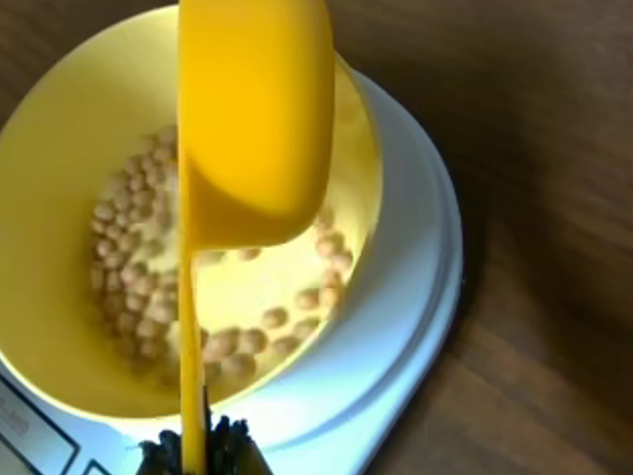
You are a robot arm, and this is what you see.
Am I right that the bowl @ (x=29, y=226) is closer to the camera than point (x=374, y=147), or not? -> nope
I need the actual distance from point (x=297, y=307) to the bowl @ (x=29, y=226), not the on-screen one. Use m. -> 0.087m
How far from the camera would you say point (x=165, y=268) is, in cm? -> 21.1cm
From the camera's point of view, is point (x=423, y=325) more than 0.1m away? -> yep
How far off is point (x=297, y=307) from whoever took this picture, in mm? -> 196mm
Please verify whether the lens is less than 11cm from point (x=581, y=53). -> nope
